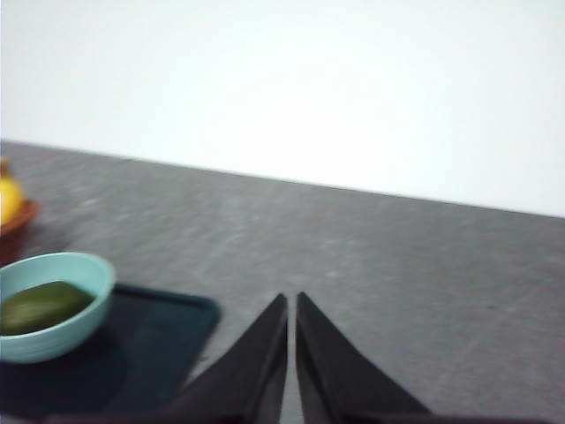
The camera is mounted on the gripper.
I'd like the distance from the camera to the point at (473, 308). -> About 0.456 metres from the camera.
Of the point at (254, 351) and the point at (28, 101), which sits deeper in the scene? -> The point at (28, 101), by depth.
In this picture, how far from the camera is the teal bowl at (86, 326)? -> It's 0.342 metres away.
